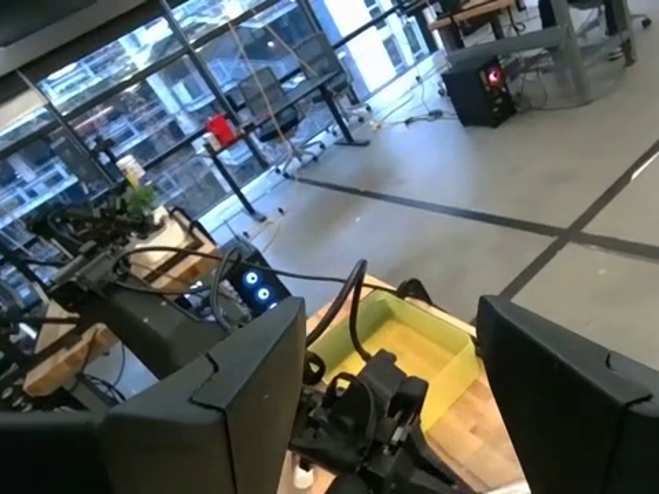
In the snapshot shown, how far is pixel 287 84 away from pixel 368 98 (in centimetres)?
94.5

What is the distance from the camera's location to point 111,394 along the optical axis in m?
1.75

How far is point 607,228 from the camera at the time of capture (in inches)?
76.44

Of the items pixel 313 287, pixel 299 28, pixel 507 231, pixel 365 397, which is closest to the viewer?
pixel 365 397

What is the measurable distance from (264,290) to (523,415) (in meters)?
2.46

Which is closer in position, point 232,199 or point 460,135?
point 460,135

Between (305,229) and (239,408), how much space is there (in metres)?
3.60

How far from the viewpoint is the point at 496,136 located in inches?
128.88

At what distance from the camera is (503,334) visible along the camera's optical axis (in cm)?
8.9

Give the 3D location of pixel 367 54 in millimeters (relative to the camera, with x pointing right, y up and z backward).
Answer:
(431, 2168, -4973)

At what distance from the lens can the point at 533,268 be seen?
6.513 ft

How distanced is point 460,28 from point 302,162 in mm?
2268

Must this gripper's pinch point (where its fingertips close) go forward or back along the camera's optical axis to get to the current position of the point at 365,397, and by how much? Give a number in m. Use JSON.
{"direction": "forward", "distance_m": 0.252}

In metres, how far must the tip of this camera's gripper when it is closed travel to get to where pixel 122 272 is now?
0.46

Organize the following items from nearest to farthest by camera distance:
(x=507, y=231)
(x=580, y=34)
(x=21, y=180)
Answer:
(x=507, y=231) < (x=580, y=34) < (x=21, y=180)

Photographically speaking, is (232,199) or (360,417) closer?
(360,417)

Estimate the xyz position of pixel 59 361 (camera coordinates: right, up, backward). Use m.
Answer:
(-0.892, -0.380, -1.535)

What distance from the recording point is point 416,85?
5.14 meters

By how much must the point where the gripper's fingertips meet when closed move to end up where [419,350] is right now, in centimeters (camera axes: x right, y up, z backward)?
(13.0, -15.2, -61.7)

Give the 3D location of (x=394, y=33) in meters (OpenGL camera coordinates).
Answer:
(0.741, 2.408, -4.963)

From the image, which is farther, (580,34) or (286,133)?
(286,133)

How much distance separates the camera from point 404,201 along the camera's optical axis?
319.0 cm

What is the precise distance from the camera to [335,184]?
413.4cm

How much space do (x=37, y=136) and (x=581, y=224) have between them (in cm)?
466.0

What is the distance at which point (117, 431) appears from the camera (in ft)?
0.12

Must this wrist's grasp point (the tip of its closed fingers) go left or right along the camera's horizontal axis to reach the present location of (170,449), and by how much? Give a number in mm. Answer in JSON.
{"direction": "left", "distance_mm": 33}
